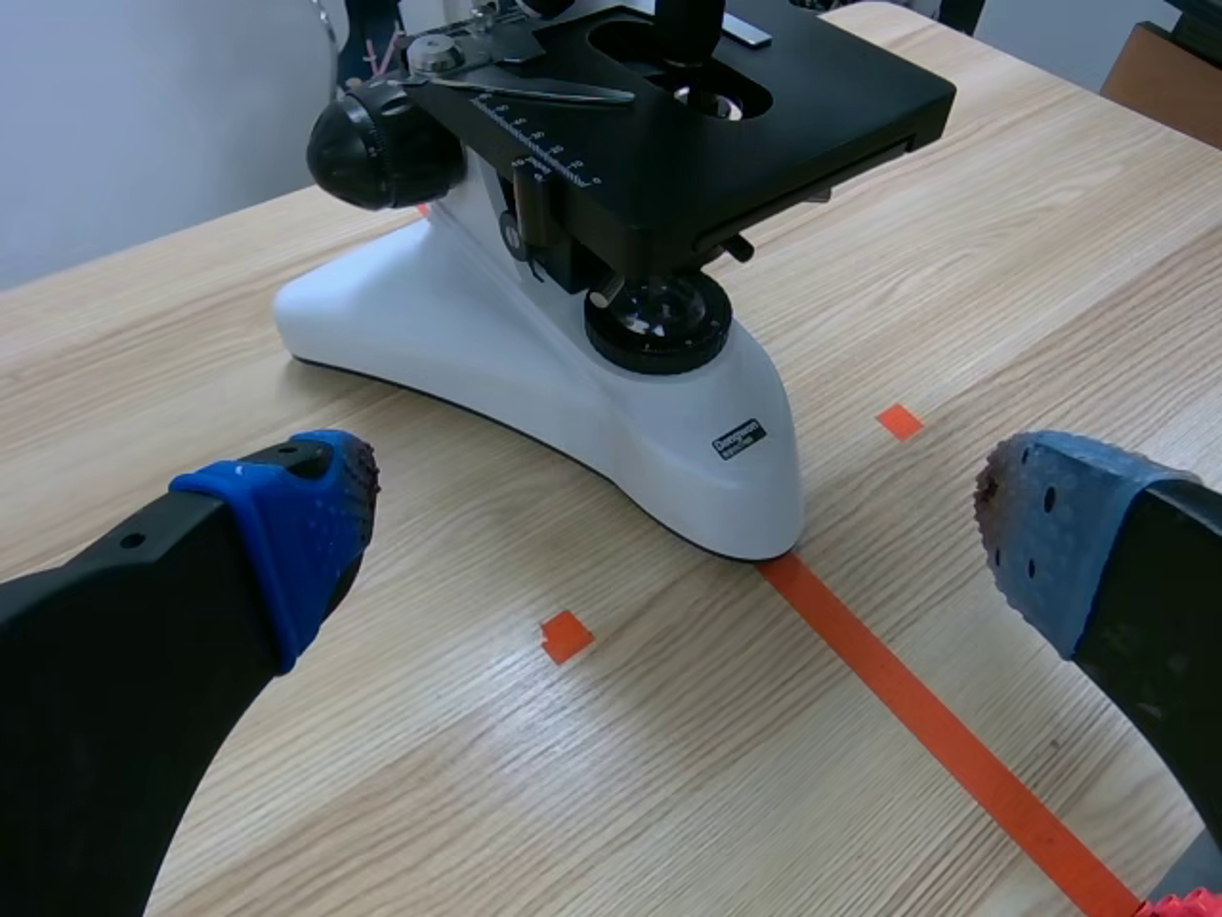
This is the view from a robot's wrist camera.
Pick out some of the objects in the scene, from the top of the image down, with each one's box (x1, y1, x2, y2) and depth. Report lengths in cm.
- white and black microscope: [275, 0, 955, 562]; 21.7 cm
- brown cardboard box: [1102, 23, 1222, 149]; 92.2 cm
- orange tape: [876, 403, 924, 441]; 40.1 cm
- orange tape: [758, 554, 1142, 917]; 27.6 cm
- orange tape: [542, 611, 594, 665]; 32.1 cm

